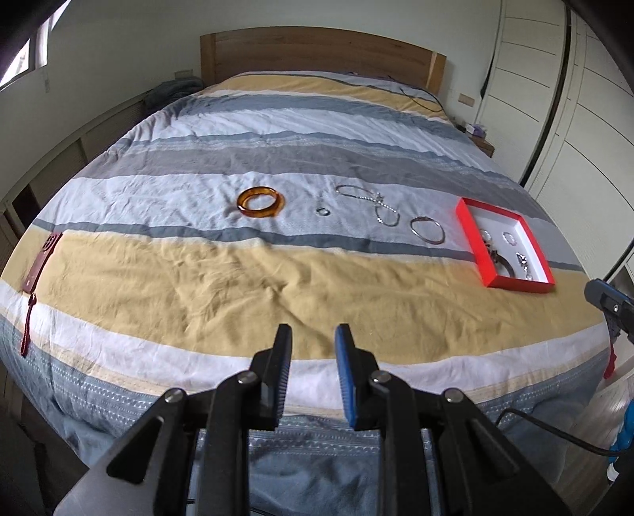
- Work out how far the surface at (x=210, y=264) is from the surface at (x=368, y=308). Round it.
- Roughly 22 centimetres
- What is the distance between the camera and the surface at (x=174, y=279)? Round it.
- Roughly 29 centimetres
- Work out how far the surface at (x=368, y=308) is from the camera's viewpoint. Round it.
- Roughly 29 centimetres
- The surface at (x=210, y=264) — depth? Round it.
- Roughly 32 centimetres
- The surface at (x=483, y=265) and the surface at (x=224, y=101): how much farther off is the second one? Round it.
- Roughly 63 centimetres
